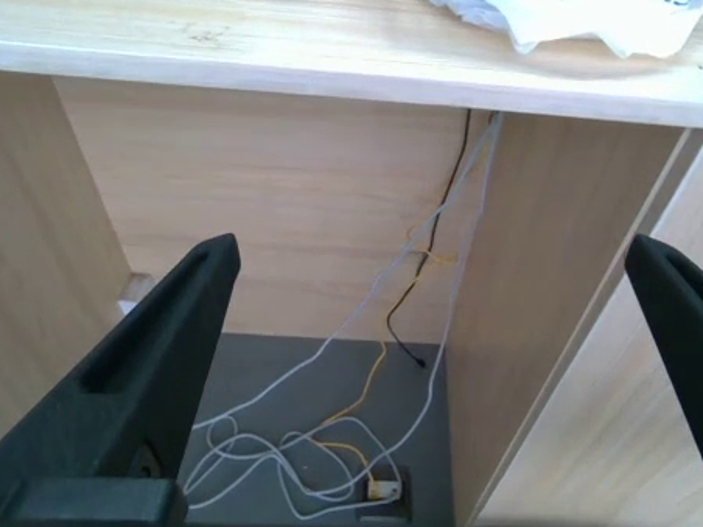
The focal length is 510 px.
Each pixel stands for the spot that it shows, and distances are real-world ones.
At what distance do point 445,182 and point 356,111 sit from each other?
0.687 ft

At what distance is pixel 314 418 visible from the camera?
1.186m

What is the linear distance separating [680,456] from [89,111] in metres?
1.047

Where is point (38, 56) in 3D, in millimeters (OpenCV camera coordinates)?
(-182, -121, 325)

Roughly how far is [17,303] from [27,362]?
102mm

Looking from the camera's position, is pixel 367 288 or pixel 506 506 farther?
pixel 367 288

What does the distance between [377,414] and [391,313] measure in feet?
0.766

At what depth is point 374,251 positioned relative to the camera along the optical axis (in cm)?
109.0

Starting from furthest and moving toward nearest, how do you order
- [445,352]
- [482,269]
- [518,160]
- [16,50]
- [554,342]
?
[445,352] → [482,269] → [518,160] → [554,342] → [16,50]

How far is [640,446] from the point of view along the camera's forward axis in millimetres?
645

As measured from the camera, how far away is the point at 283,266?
114.9 cm

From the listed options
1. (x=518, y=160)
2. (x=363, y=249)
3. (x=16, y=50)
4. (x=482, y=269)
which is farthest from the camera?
(x=363, y=249)

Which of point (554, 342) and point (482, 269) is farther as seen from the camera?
point (482, 269)

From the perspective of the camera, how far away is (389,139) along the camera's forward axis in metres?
0.900

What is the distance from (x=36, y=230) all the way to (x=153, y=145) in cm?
23.0

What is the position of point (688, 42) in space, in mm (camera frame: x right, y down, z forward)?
(255, -168, 374)

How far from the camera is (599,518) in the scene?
32.79 inches

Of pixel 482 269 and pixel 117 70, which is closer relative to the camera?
pixel 117 70

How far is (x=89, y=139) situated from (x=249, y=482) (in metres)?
0.731

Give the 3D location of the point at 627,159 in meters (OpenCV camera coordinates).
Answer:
(0.234, -0.088, 0.421)

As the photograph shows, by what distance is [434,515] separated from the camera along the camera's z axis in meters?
1.050

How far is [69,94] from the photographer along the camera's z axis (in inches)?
35.46

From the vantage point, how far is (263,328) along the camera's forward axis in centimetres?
131.7
